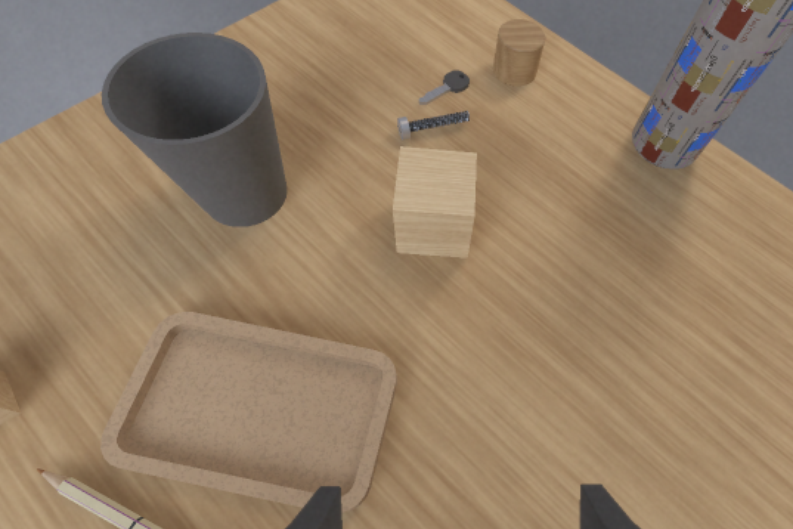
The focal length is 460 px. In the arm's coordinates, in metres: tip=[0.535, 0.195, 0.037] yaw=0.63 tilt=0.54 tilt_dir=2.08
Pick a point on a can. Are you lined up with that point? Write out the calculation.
Can: at (725, 53)
Where the gripper would land: (444, 512)
Offset right in the picture ~ 0.156 m
Offset up in the picture ~ 0.239 m
Picture right, in the arm's axes = (cos(yaw), sin(yaw)) = (cos(0.63), sin(0.63)) = (0.808, 0.589)
Picture up, in the arm's axes = (-sin(yaw), cos(yaw)) = (-0.589, 0.808)
Move = offset right * picture right + offset up * picture up = 0.156 * (0.808, 0.589) + 0.239 * (-0.589, 0.808) = (-0.015, 0.285) m
Goal = tip + move = (0.535, 0.195) + (-0.015, 0.285) = (0.520, 0.480) m
Distance to move = sqrt((-0.015)**2 + 0.285**2) = 0.285 m
Lined up (within 0.02 m)? 0.285 >= 0.02, so no
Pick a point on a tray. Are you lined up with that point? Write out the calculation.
Tray: at (253, 411)
Where the gripper would land: (444, 512)
Offset right in the picture ~ -0.106 m
Offset up in the picture ~ 0.053 m
Picture right, in the arm's axes = (cos(yaw), sin(yaw)) = (cos(0.63), sin(0.63)) = (0.808, 0.589)
Picture up, in the arm's axes = (-sin(yaw), cos(yaw)) = (-0.589, 0.808)
Move = offset right * picture right + offset up * picture up = -0.106 * (0.808, 0.589) + 0.053 * (-0.589, 0.808) = (-0.117, -0.020) m
Goal = tip + move = (0.535, 0.195) + (-0.117, -0.020) = (0.418, 0.175) m
Distance to move = sqrt((-0.117)**2 + (-0.020)**2) = 0.119 m
Lined up (within 0.02 m)? 0.119 >= 0.02, so no
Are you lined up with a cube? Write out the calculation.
Cube: at (434, 201)
Where the gripper would land: (444, 512)
Offset right in the picture ~ -0.008 m
Offset up in the picture ~ 0.166 m
Picture right, in the arm's axes = (cos(yaw), sin(yaw)) = (cos(0.63), sin(0.63)) = (0.808, 0.589)
Picture up, in the arm's axes = (-sin(yaw), cos(yaw)) = (-0.589, 0.808)
Move = offset right * picture right + offset up * picture up = -0.008 * (0.808, 0.589) + 0.166 * (-0.589, 0.808) = (-0.104, 0.129) m
Goal = tip + move = (0.535, 0.195) + (-0.104, 0.129) = (0.431, 0.324) m
Distance to move = sqrt((-0.104)**2 + 0.129**2) = 0.166 m
Lined up (within 0.02 m)? 0.166 >= 0.02, so no
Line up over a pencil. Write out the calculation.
Pencil: at (136, 525)
Where the gripper would land: (444, 512)
Offset right in the picture ~ -0.150 m
Offset up in the picture ~ -0.004 m
Picture right, in the arm's axes = (cos(yaw), sin(yaw)) = (cos(0.63), sin(0.63)) = (0.808, 0.589)
Picture up, in the arm's axes = (-sin(yaw), cos(yaw)) = (-0.589, 0.808)
Move = offset right * picture right + offset up * picture up = -0.150 * (0.808, 0.589) + (-0.004) * (-0.589, 0.808) = (-0.119, -0.092) m
Goal = tip + move = (0.535, 0.195) + (-0.119, -0.092) = (0.416, 0.103) m
Distance to move = sqrt((-0.119)**2 + (-0.092)**2) = 0.150 m
Lined up before moving (within 0.02 m)? 0.150 >= 0.02, so no
